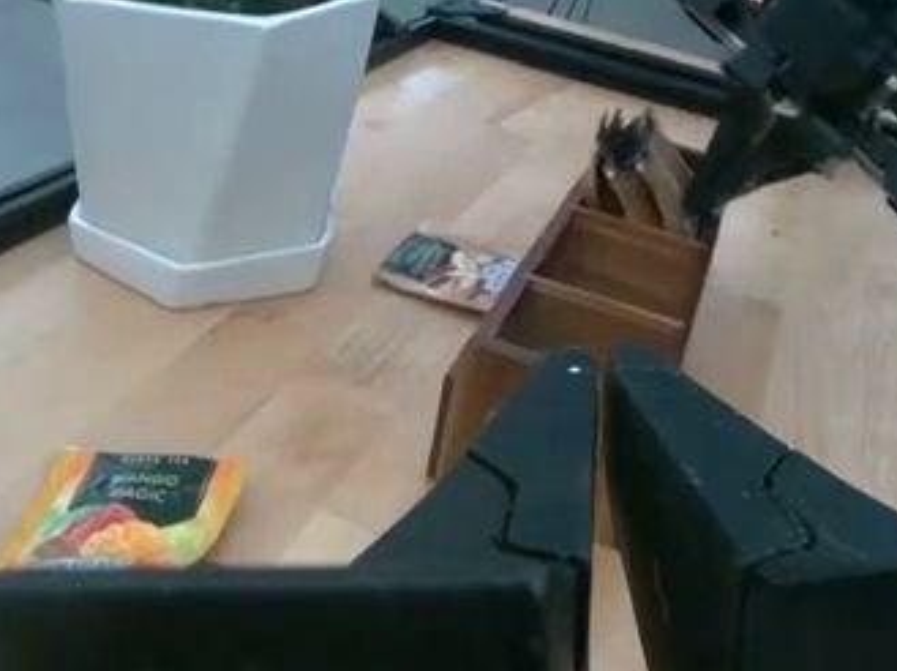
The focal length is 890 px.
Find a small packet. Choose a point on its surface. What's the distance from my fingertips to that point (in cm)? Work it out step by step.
Where the fingertips would meet: pixel (591, 368), depth ≈ 11.0 cm
Small packet: pixel (129, 508), depth ≈ 28.9 cm
Forward = object depth − fingertip depth = 28.9 − 11.0 = 17.9 cm
Right of the fingertips ≈ -13.5 cm
Down from the fingertips ≈ 7.8 cm
Total distance = √(forward² + right² + down²) = √(17.9² + (-13.5)² + 7.8²) = 23.7 cm
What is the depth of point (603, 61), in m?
0.80
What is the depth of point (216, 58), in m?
0.33
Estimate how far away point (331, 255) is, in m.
0.46
